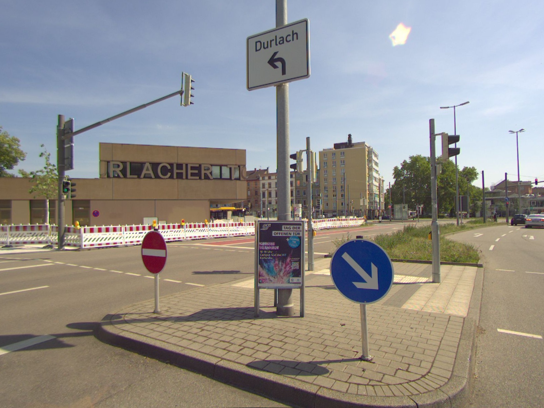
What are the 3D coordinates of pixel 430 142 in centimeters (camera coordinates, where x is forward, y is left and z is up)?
(759, -353, 132)

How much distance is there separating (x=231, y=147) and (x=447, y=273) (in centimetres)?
2600

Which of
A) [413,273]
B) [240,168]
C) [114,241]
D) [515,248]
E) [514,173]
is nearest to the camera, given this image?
[413,273]

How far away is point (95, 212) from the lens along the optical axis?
1089 inches

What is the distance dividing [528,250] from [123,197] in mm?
27459

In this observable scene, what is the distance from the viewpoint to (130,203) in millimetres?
28616

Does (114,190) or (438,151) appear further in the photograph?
(114,190)

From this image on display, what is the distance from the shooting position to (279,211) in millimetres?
4613

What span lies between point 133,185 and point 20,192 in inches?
330

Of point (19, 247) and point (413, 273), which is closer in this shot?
point (413, 273)

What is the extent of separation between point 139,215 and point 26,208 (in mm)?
8498

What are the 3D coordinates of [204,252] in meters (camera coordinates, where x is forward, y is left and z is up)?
(12.19, 2.47, -1.70)

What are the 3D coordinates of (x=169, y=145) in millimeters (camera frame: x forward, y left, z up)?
(29861, 9241, 5069)

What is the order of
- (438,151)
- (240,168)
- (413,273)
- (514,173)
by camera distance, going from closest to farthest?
(438,151), (413,273), (240,168), (514,173)

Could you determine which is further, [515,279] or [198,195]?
[198,195]

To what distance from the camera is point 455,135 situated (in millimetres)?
7341

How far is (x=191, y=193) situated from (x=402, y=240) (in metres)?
20.1

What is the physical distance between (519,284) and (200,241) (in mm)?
12764

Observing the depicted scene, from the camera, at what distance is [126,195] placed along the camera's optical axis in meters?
28.5

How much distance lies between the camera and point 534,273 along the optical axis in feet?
27.2

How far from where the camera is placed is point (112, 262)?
942 centimetres

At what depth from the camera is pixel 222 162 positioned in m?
31.6

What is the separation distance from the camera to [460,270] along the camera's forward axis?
856cm
